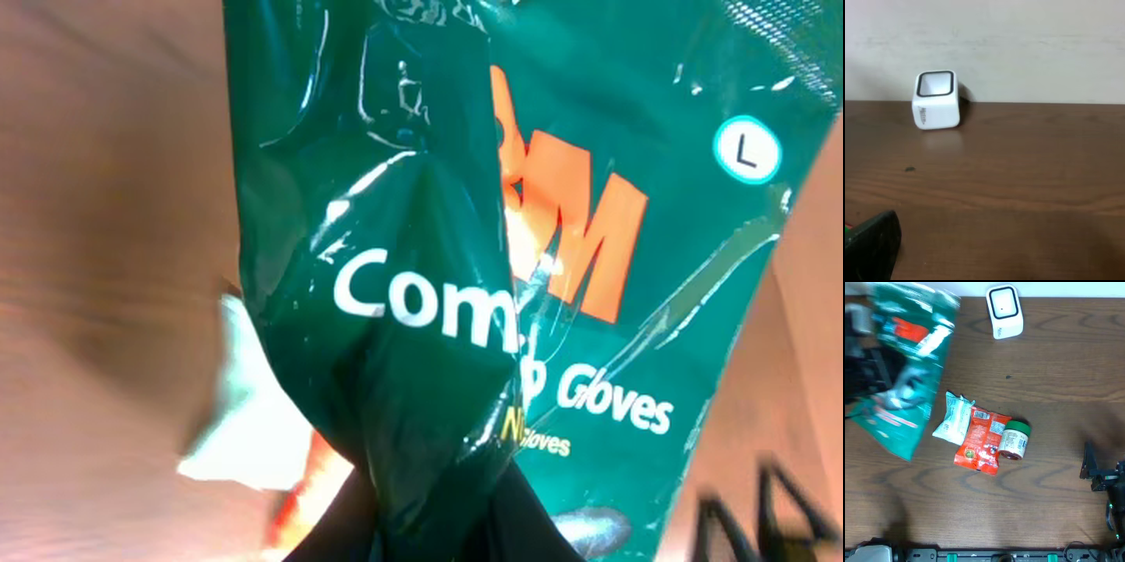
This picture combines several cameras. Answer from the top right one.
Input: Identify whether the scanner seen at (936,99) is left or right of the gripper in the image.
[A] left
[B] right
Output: [A] left
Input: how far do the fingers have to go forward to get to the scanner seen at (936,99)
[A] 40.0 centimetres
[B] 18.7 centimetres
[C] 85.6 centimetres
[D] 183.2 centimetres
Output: [A] 40.0 centimetres
